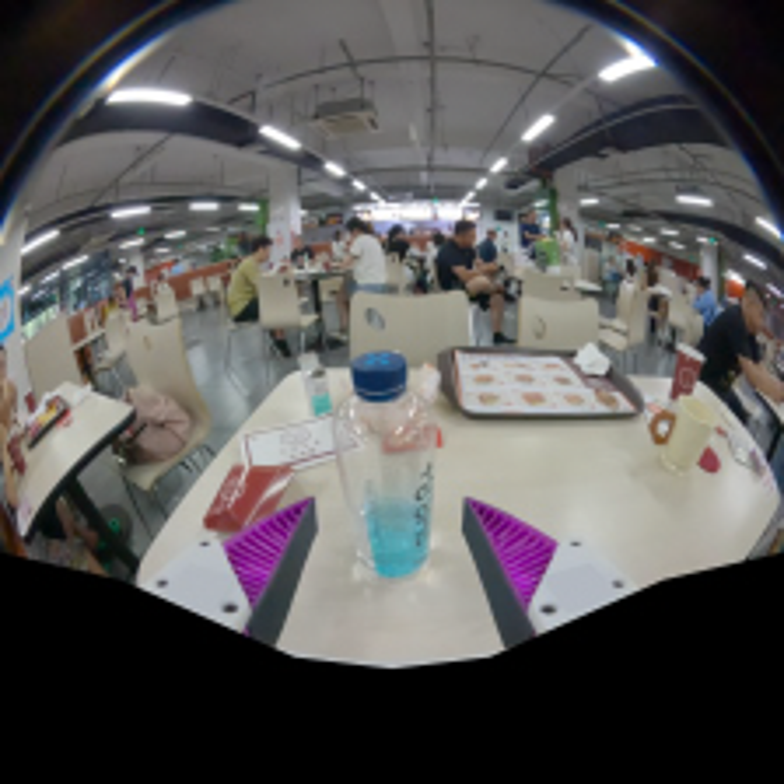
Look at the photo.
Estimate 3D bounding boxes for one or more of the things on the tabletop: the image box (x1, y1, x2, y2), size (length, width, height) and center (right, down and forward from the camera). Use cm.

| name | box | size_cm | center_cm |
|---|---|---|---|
| clear plastic water bottle | [332, 354, 438, 578] | [6.0, 4.2, 20.4] | [-0.1, 8.0, 21.0] |

